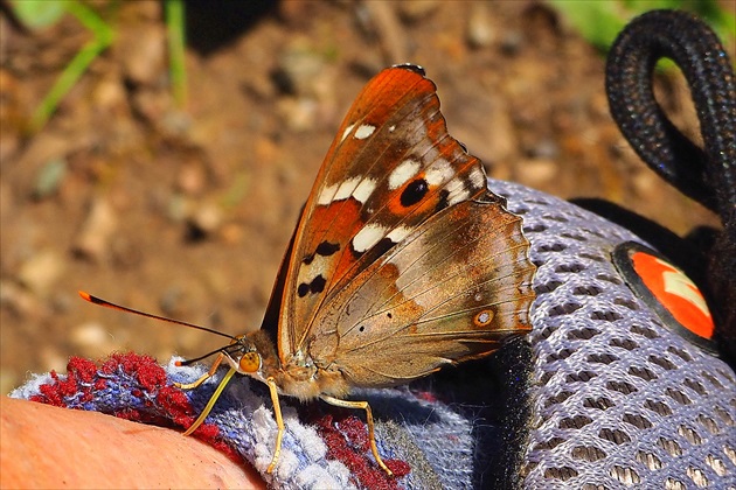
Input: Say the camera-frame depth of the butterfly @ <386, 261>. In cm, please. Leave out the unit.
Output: 13.9
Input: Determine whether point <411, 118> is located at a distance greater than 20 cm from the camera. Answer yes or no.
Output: no
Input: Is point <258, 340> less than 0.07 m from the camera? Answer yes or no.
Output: no
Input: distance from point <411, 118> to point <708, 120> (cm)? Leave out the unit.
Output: 3.4
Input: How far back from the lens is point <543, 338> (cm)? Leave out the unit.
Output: 13.5
